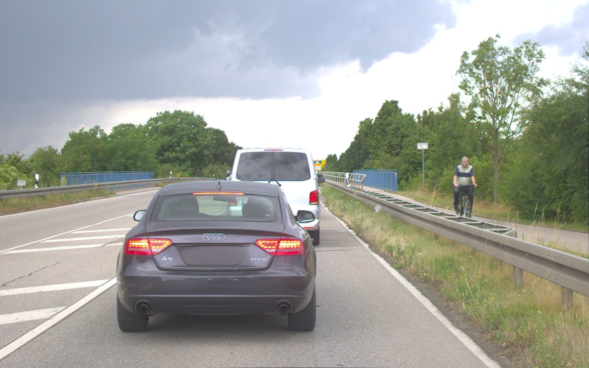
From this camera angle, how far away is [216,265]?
28.9 ft

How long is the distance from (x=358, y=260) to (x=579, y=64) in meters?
12.9

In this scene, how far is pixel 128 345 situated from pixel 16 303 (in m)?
3.23

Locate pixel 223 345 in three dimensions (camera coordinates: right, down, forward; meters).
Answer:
(-0.60, 1.42, 9.09)

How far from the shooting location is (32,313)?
36.1 feet

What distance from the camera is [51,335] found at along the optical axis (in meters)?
9.53

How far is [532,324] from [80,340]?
12.9ft

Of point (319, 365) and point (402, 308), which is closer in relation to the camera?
point (319, 365)

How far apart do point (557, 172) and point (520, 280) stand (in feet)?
63.4

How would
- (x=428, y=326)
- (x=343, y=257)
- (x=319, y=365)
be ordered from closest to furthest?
(x=319, y=365) < (x=428, y=326) < (x=343, y=257)

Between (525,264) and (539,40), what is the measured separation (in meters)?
28.2

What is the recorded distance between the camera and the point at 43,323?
1026 centimetres

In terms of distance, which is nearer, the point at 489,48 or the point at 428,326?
the point at 428,326

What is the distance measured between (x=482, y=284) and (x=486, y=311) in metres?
1.51

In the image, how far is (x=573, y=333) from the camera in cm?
832

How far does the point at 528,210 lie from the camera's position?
32058 millimetres

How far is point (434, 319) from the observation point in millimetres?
10765

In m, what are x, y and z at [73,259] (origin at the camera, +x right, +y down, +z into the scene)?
(-3.63, 1.31, 17.40)

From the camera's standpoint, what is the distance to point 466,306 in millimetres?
11017

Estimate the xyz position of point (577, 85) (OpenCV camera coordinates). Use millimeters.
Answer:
(7342, -2437, 27061)

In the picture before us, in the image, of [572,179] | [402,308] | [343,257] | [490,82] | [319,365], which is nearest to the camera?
[319,365]

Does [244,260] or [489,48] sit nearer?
[244,260]

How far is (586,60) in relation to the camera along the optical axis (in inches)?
1101
